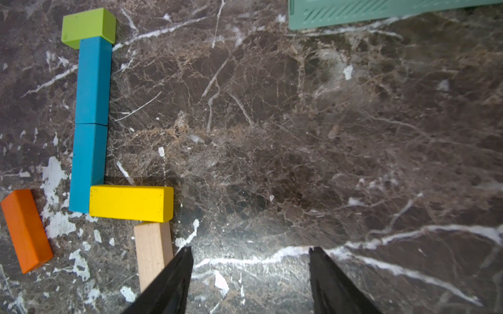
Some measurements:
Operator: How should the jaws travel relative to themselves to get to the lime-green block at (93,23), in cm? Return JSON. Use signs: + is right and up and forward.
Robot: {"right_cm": -17.3, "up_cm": 12.5, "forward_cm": 16.9}
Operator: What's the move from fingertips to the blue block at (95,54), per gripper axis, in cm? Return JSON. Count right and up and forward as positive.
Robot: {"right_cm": -16.9, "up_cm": 9.6, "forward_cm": 15.2}
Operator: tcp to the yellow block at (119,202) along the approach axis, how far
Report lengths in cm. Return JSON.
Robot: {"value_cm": 7.5}
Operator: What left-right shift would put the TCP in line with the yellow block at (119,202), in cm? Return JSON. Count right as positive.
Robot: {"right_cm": -13.1}
